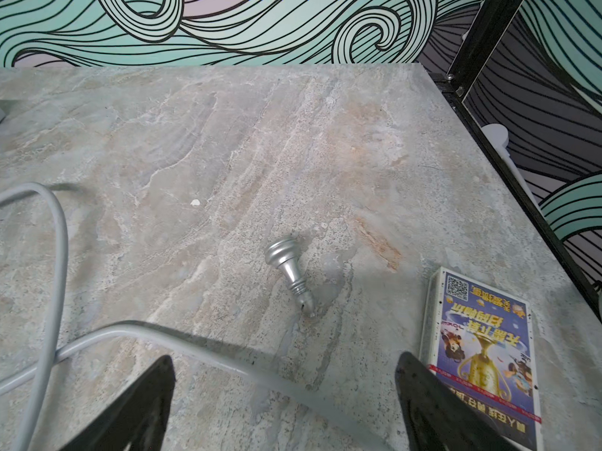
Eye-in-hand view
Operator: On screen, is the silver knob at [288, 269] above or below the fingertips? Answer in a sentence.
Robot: The silver knob at [288, 269] appears above the fingertips in the camera image.
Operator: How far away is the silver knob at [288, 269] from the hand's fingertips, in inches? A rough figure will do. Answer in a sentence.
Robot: The gap from the gripper tips to the silver knob at [288, 269] is around 4 inches.
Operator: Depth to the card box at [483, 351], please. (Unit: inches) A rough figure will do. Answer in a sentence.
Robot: Seen from the camera, the card box at [483, 351] lies at a depth of 6 inches.
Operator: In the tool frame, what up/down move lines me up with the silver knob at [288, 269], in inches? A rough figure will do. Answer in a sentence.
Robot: The up/down offset of the silver knob at [288, 269] from the tool axis, in the tool frame, is 1 inch down.
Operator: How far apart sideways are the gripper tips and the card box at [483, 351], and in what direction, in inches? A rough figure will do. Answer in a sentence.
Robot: Measured left/right from the fingertips, the card box at [483, 351] sits 5 inches right.
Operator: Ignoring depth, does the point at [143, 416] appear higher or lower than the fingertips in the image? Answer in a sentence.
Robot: The point at [143, 416] is lower in the image.
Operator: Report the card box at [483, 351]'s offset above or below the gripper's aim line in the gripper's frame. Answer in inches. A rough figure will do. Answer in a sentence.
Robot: The up/down offset of the card box at [483, 351] from the tool axis, in gripper coordinates, is 2 inches down.
